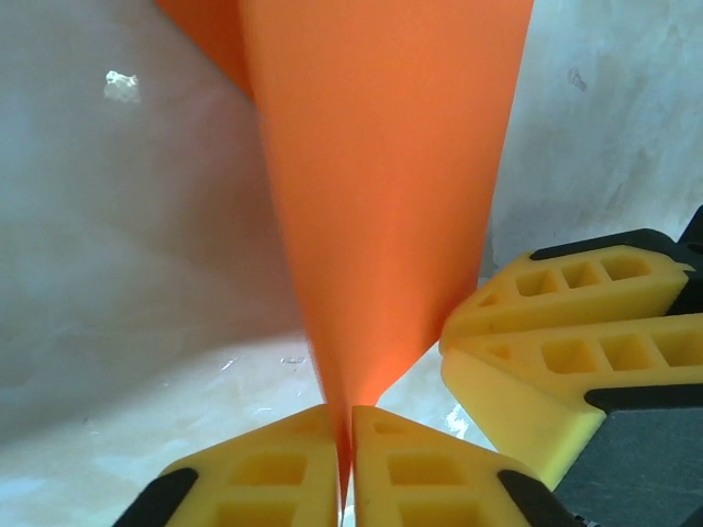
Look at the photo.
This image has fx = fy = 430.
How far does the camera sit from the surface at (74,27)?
About 6.8 cm.
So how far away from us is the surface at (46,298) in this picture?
About 8.0 cm.
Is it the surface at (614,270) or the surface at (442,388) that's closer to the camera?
The surface at (614,270).
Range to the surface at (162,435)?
About 10.6 cm.
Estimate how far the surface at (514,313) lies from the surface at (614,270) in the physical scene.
About 3.0 cm.
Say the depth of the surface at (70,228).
About 7.8 cm.
